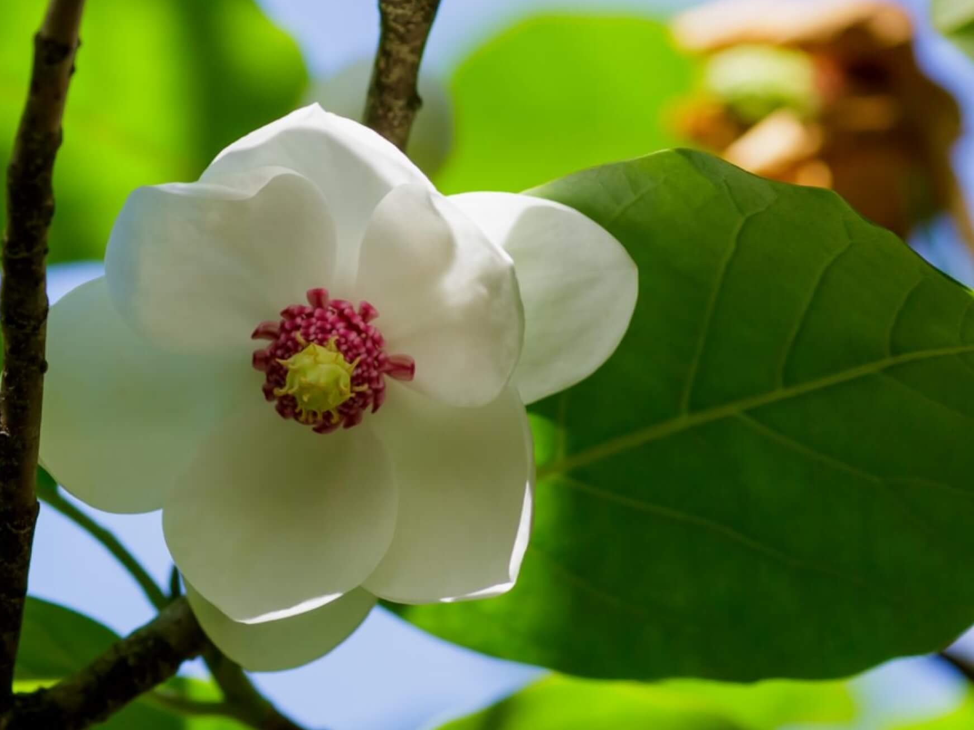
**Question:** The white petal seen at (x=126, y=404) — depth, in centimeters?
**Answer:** 31.5 centimeters

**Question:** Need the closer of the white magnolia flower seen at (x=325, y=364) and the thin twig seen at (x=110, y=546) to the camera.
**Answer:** the white magnolia flower

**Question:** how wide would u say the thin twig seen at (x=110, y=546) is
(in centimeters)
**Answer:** 0.3 centimeters

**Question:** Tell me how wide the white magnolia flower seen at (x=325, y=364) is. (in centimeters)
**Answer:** 9.4 centimeters

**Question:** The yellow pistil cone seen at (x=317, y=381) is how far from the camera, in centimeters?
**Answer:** 31.4 centimeters

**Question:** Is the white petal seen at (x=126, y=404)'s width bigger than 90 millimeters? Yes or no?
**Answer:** no

